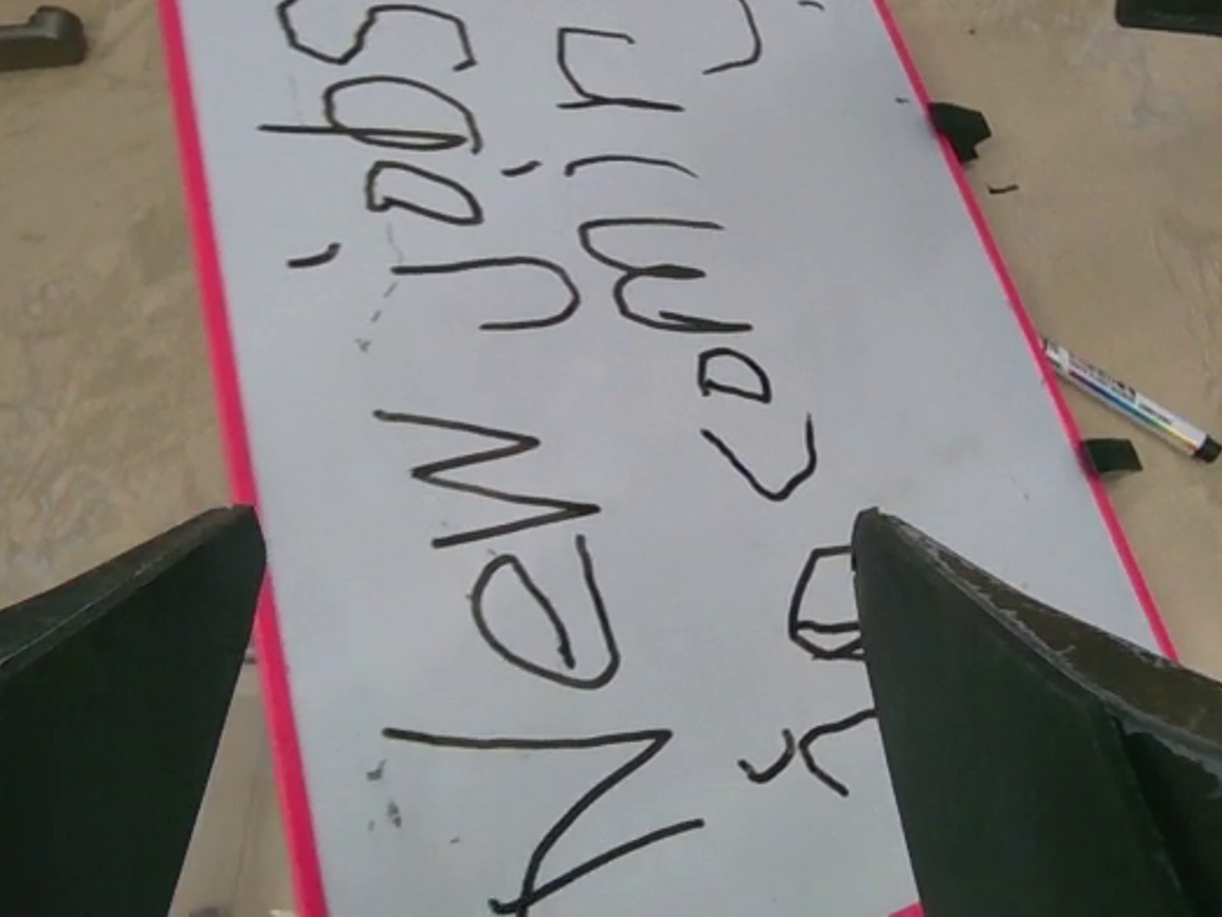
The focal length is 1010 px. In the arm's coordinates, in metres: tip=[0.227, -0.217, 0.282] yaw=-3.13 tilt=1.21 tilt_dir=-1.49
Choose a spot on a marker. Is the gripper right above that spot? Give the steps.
Marker: at (1108, 390)
Going straight down, the gripper lands at: (653, 630)
Gap right in the picture ≈ 0.172 m
Gap up in the picture ≈ 0.106 m
Picture right, in the arm's axes = (cos(yaw), sin(yaw)) = (cos(-3.13), sin(-3.13)) = (-1.000, -0.012)
Picture up, in the arm's axes = (-sin(yaw), cos(yaw)) = (0.012, -1.000)
Move = gap right × picture right + gap up × picture up = 0.172 × (-1.000, -0.012) + 0.106 × (0.012, -1.000) = (-0.171, -0.108) m
New position = tip + move = (0.227, -0.217) + (-0.171, -0.108) = (0.056, -0.325) m
Distance to move = √((-0.171)² + (-0.108)²) = 0.202 m
Lined up (within 0.02 m)? 0.202 ≥ 0.02, so no
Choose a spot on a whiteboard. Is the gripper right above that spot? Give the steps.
Whiteboard: at (614, 316)
Going straight down, the gripper lands at: (653, 630)
Gap right in the picture ≈ -0.012 m
Gap up in the picture ≈ 0.095 m
Picture right, in the arm's axes = (cos(yaw), sin(yaw)) = (cos(-3.13), sin(-3.13)) = (-1.000, -0.012)
Picture up, in the arm's axes = (-sin(yaw), cos(yaw)) = (0.012, -1.000)
Move = gap right × picture right + gap up × picture up = -0.012 × (-1.000, -0.012) + 0.095 × (0.012, -1.000) = (0.013, -0.095) m
New position = tip + move = (0.227, -0.217) + (0.013, -0.095) = (0.240, -0.312) m
Distance to move = √(0.013² + (-0.095)²) = 0.096 m
Lined up (within 0.02 m)? 0.096 ≥ 0.02, so no
